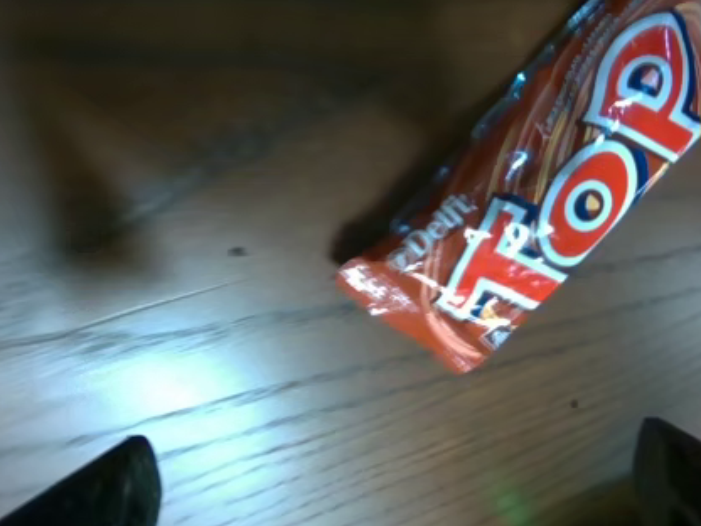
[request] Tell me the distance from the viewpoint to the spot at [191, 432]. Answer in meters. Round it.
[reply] It's 0.15 m away.
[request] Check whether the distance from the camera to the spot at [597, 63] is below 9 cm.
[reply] No
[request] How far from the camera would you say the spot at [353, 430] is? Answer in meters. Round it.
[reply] 0.17 m or so.
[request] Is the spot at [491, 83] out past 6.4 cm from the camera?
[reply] Yes
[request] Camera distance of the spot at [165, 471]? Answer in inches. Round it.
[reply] It's 6 in away.
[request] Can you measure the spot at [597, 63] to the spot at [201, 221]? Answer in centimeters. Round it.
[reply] approx 11 cm
